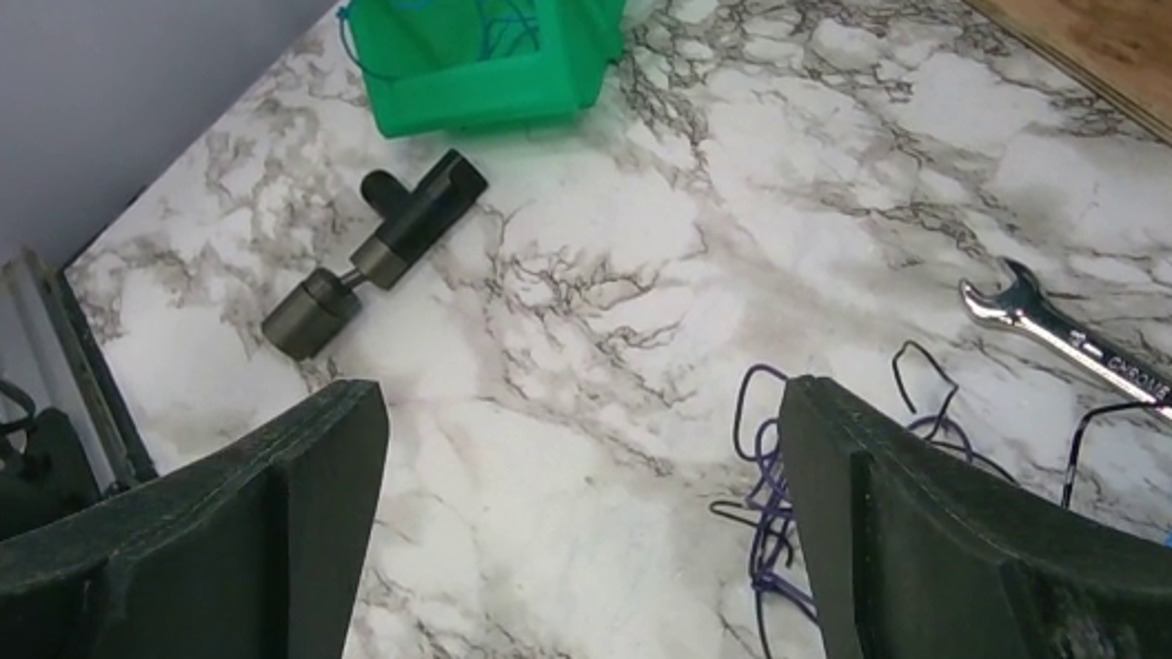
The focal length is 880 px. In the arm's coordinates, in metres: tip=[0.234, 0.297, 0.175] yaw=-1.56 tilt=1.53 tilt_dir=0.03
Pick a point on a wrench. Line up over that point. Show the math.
Wrench: at (1017, 309)
Going straight down, the gripper lands at: (812, 640)
Offset right in the image ≈ 0.085 m
Offset up in the image ≈ 0.094 m
Image right, in the arm's axes = (cos(yaw), sin(yaw)) = (cos(-1.56), sin(-1.56)) = (0.011, -1.000)
Image up, in the arm's axes = (-sin(yaw), cos(yaw)) = (1.000, 0.011)
Move = offset right × image right + offset up × image up = 0.085 × (0.011, -1.000) + 0.094 × (1.000, 0.011) = (0.095, -0.084) m
Goal = tip + move = (0.234, 0.297) + (0.095, -0.084) = (0.329, 0.213) m
Distance to move = √(0.095² + (-0.084)²) = 0.127 m
Lined up before moving (within 0.02 m)? 0.127 ≥ 0.02, so no
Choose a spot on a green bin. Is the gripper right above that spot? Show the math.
Green bin: at (429, 80)
Going straight down, the gripper lands at: (812, 640)
Offset right in the image ≈ -0.141 m
Offset up in the image ≈ 0.275 m
Image right, in the arm's axes = (cos(yaw), sin(yaw)) = (cos(-1.56), sin(-1.56)) = (0.011, -1.000)
Image up, in the arm's axes = (-sin(yaw), cos(yaw)) = (1.000, 0.011)
Move = offset right × image right + offset up × image up = -0.141 × (0.011, -1.000) + 0.275 × (1.000, 0.011) = (0.273, 0.144) m
Goal = tip + move = (0.234, 0.297) + (0.273, 0.144) = (0.507, 0.441) m
Distance to move = √(0.273² + 0.144²) = 0.309 m
Lined up (within 0.02 m)? 0.309 ≥ 0.02, so no
